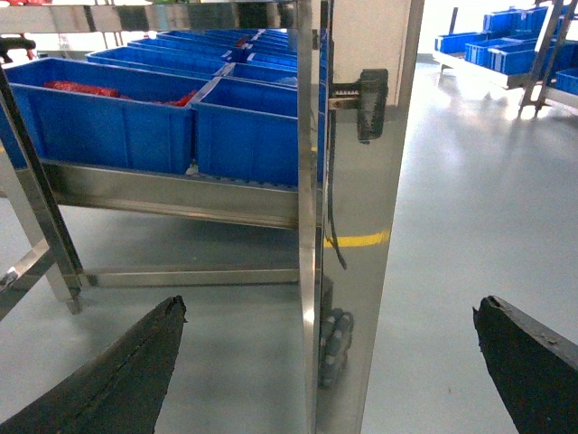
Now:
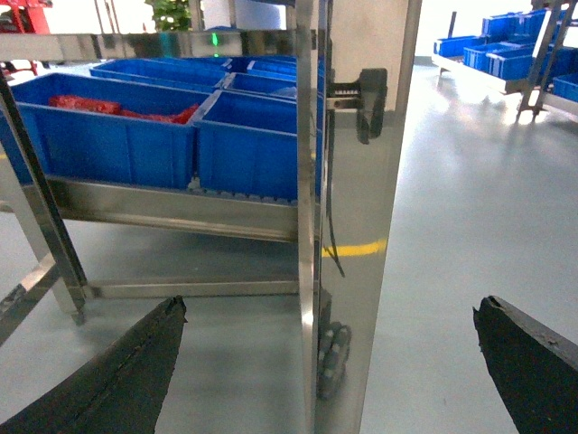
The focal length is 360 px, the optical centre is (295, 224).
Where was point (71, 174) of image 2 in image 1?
[66, 158]
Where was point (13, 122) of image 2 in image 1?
[4, 100]
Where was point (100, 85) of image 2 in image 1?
[97, 70]
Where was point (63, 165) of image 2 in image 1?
[58, 149]
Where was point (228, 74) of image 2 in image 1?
[228, 64]
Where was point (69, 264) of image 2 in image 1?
[64, 251]
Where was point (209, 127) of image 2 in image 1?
[208, 109]
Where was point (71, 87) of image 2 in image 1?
[67, 71]
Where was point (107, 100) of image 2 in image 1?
[104, 86]
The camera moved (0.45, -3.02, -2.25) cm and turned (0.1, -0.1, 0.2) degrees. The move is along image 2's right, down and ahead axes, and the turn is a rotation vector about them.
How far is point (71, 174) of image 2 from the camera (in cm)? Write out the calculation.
In image 1: (66, 158)
Lens distortion: small
Without the rotation = (66, 158) rotated by (-0.1, 0.1, -0.2) degrees = (67, 160)
Disparity in y = 160 - 174 = -14 px
Pixels from centre = 160 - 224 = -64 px
Depth = (focal length * move down - pixels from centre * move ahead) / disparity = (360 * (-3.02) - (-64) * (-2.25)) / (-14) = (-1087.2 - 144) / (-14) = -1231.2 / (-14) = 87.9 cm
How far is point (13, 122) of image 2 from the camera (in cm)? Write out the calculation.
In image 1: (4, 100)
Lens distortion: small
Without the rotation = (4, 100) rotated by (-0.1, 0.1, -0.2) degrees = (5, 102)
Disparity in y = 102 - 122 = -20 px
Pixels from centre = 102 - 224 = -122 px
Depth = (focal length * move down - pixels from centre * move ahead) / disparity = (360 * (-3.02) - (-122) * (-2.25)) / (-20) = (-1087.2 - 274.5) / (-20) = -1361.7 / (-20) = 68.1 cm
